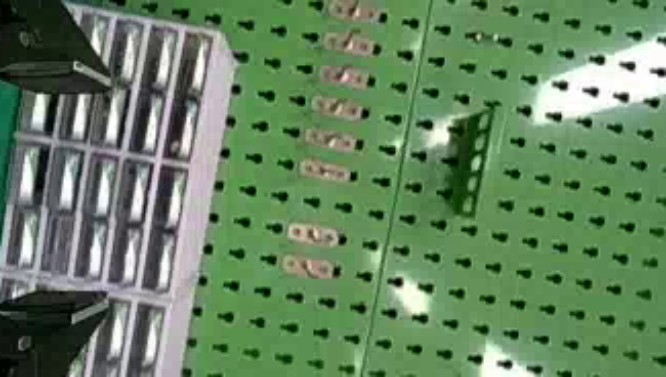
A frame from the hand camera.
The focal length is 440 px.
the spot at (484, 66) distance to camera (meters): 0.694
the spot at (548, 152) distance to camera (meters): 0.716
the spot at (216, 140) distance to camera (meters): 0.618
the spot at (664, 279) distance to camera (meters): 0.725
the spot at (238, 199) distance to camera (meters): 0.665
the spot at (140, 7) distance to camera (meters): 0.649
